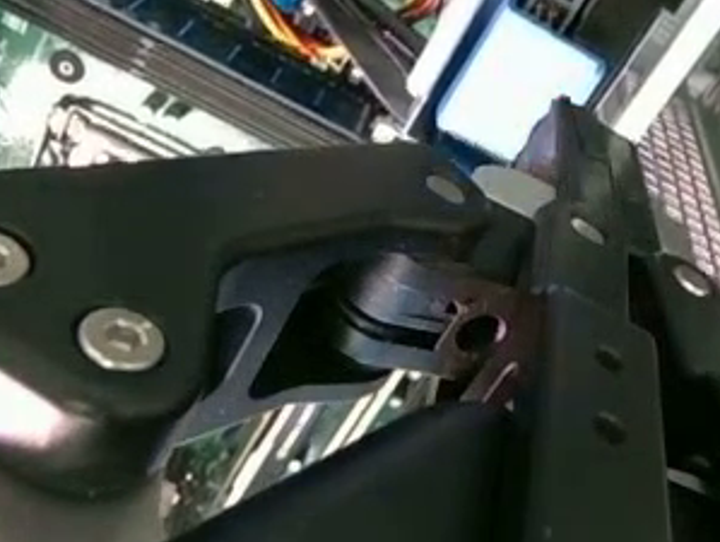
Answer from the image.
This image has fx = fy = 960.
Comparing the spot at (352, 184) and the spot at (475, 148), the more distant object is the spot at (475, 148).
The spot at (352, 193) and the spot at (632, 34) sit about 8 cm from each other.
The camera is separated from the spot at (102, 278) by 8 cm.
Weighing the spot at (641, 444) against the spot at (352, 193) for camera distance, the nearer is the spot at (641, 444).
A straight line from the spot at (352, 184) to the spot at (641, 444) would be 4 cm long.
